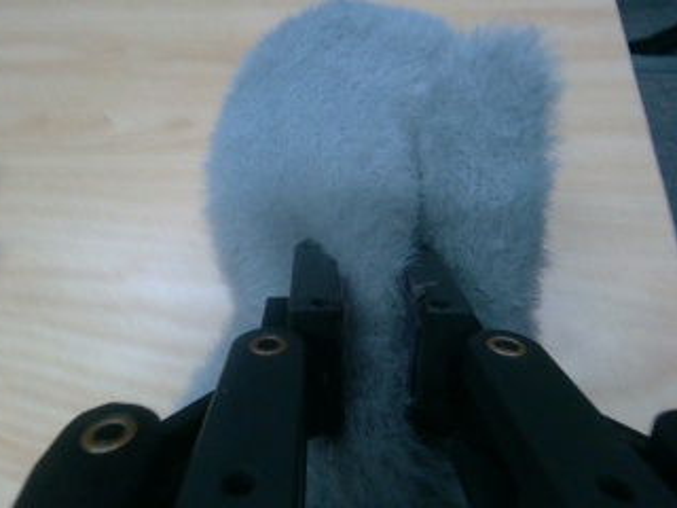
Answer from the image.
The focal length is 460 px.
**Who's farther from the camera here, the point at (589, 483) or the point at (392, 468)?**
The point at (392, 468).

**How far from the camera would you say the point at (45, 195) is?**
0.228 metres.

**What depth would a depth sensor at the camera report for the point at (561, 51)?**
0.256 metres.

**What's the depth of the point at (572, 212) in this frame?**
0.202 metres.

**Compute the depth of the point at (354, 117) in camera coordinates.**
0.124 metres.

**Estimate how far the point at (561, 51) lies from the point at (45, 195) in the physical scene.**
0.285 metres.

